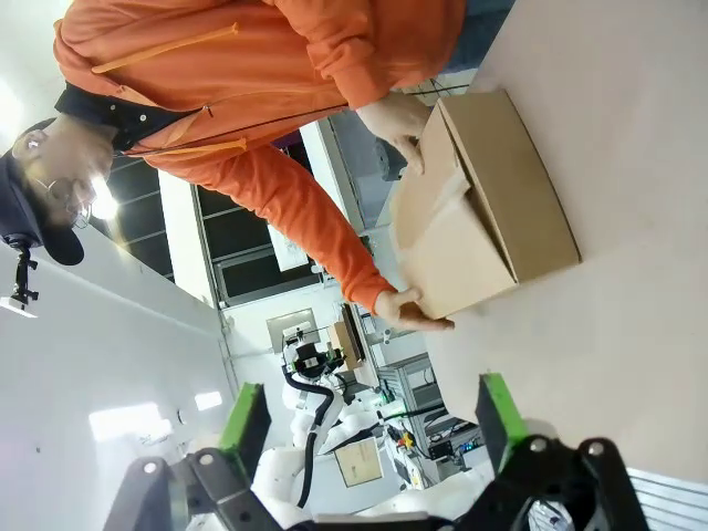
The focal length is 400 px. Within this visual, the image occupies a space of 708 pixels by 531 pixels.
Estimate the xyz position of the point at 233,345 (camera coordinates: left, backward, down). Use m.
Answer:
(1.686, -5.319, 0.963)

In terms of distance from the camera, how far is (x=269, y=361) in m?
5.36

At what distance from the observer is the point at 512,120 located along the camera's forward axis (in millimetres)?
451

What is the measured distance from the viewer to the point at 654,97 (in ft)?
0.84

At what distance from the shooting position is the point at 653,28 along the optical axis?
0.735 ft

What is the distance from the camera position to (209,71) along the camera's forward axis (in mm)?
477

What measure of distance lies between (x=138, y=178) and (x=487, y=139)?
18.692 feet

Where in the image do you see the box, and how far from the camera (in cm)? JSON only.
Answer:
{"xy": [487, 211], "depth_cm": 43.3}

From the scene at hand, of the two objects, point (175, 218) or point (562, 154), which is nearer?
point (562, 154)

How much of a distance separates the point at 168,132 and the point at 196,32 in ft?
0.63

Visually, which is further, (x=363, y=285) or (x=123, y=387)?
(x=123, y=387)

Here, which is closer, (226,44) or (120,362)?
(226,44)

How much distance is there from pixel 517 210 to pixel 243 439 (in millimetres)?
397

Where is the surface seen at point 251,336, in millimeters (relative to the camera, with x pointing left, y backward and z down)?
(1440, -5375, 840)

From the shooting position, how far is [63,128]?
0.47 m

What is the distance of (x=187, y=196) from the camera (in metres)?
5.24

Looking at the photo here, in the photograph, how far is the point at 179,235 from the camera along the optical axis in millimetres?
5146

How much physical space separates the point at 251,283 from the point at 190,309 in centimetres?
110.4
